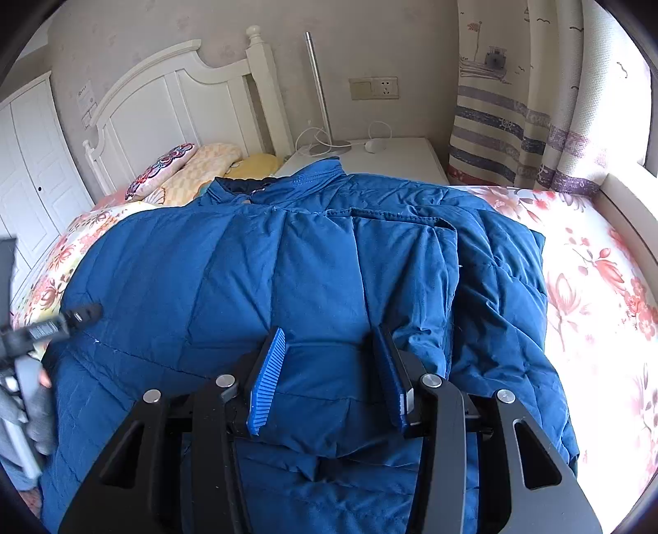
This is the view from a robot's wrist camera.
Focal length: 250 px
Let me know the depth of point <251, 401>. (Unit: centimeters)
6.7 centimeters
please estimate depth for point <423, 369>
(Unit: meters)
0.079 meters
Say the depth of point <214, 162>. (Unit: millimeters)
812 millimeters
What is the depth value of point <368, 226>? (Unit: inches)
5.5 inches
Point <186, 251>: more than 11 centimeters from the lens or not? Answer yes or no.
yes
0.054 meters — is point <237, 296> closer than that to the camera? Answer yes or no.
no
